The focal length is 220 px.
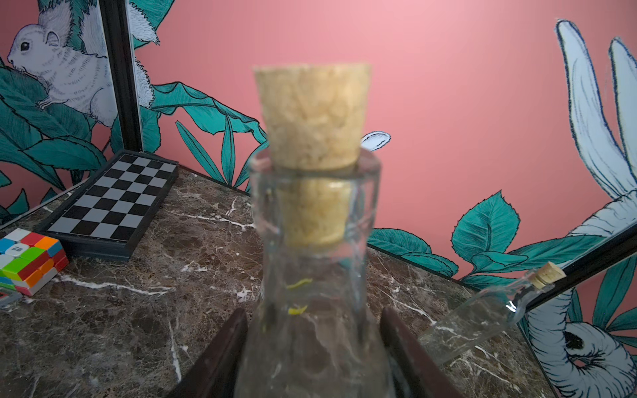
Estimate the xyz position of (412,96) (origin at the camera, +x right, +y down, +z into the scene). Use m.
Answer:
(0.205, -0.186, 0.458)

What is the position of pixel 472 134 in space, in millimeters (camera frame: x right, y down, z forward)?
(342, -117, 477)

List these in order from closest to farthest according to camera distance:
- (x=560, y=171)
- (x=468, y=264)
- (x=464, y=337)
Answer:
(x=464, y=337) → (x=560, y=171) → (x=468, y=264)

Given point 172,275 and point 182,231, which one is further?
point 182,231

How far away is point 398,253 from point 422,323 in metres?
0.20

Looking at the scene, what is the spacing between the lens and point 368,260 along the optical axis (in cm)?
58.9

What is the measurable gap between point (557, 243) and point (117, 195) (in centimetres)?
102.8

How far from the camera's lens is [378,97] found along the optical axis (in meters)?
0.47

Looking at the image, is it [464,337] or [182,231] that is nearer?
[464,337]

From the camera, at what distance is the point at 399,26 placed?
0.40 m

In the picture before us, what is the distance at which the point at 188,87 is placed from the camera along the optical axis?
1.705 ft

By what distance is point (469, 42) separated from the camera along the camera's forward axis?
401 millimetres

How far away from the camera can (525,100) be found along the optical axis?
1.421ft

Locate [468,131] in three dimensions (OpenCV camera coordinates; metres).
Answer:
(0.333, -0.122, 0.475)

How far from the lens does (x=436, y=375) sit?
0.198 ft

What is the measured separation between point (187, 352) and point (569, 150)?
79.1 centimetres

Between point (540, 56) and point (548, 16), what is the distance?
0.06 metres

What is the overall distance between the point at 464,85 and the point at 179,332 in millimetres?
646

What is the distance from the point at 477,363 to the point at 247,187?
2.195 ft

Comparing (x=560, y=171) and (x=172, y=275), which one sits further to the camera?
(x=560, y=171)

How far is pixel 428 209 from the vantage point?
58.5cm

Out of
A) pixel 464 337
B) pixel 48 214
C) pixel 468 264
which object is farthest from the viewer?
pixel 468 264

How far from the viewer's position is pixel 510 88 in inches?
16.80
